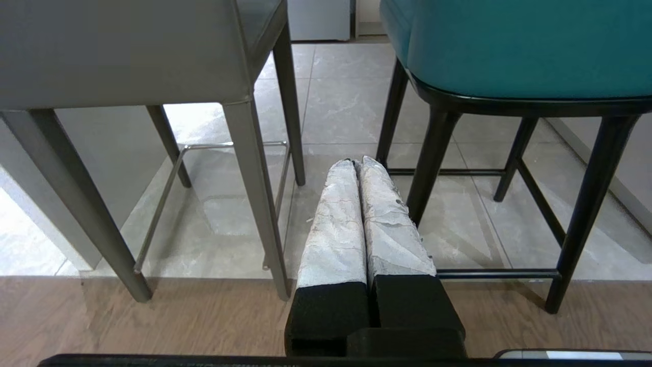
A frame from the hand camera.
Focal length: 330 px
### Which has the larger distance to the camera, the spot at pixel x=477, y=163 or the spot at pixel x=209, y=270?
the spot at pixel x=477, y=163

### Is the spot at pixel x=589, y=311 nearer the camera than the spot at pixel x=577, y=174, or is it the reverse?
the spot at pixel x=589, y=311

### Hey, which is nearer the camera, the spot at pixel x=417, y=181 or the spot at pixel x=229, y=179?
the spot at pixel x=417, y=181

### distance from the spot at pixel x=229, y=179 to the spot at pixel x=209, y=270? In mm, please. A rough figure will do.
380 mm

